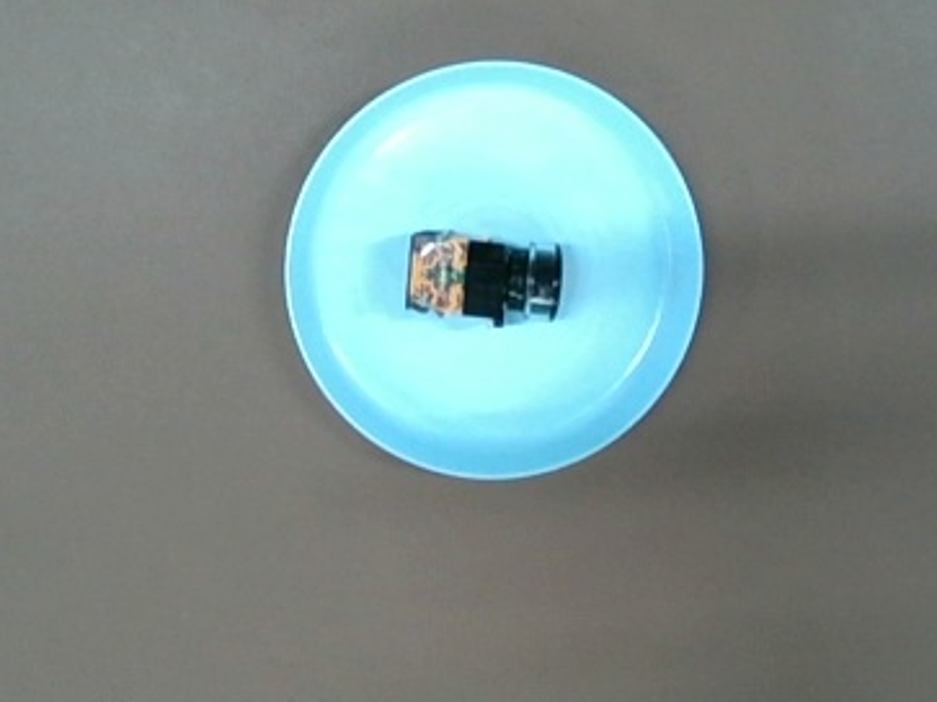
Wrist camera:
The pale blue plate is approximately eighteen centimetres in width.
